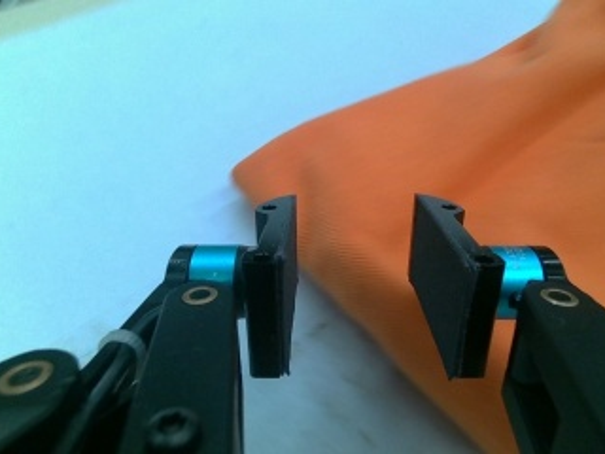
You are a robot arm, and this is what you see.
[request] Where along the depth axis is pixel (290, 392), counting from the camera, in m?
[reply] 0.132 m
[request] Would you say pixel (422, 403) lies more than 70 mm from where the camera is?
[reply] yes
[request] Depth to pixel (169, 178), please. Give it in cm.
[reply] 18.5 cm
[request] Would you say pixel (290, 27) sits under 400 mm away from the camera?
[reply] yes
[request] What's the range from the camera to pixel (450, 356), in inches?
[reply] 3.3 in
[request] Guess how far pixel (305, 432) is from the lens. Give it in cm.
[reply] 12.6 cm
